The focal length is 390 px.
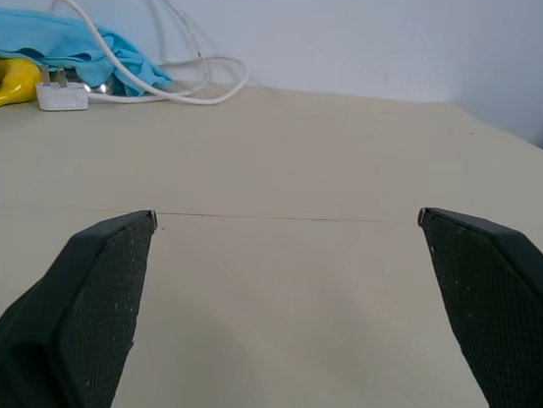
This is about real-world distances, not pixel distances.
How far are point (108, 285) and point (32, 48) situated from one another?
481mm

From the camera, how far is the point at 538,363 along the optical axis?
62mm

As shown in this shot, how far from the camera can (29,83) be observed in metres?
0.420

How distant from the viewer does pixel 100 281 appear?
2.73 inches

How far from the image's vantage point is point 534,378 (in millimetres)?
63

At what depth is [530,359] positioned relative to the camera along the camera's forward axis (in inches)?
2.52

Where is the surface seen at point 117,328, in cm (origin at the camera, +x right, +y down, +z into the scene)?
(-3.1, 2.5, 7.7)

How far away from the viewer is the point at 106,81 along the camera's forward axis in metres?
0.475

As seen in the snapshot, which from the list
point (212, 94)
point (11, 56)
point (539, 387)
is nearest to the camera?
point (539, 387)

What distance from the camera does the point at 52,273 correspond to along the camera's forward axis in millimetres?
65

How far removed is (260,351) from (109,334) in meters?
0.086

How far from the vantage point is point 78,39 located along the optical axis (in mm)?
458

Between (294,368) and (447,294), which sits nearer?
(447,294)

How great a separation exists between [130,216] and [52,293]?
0.104 ft

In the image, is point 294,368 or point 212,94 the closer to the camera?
point 294,368

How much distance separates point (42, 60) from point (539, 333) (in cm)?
53.3

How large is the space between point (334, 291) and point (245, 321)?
0.049m

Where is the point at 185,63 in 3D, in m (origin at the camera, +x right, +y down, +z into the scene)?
(-0.135, -0.219, 0.597)

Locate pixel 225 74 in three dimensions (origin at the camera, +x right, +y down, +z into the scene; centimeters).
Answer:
(-7.4, -20.8, 61.5)

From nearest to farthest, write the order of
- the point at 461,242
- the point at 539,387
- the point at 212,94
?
1. the point at 539,387
2. the point at 461,242
3. the point at 212,94

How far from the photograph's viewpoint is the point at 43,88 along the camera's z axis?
1.333 ft

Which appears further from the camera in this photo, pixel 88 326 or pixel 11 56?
pixel 11 56
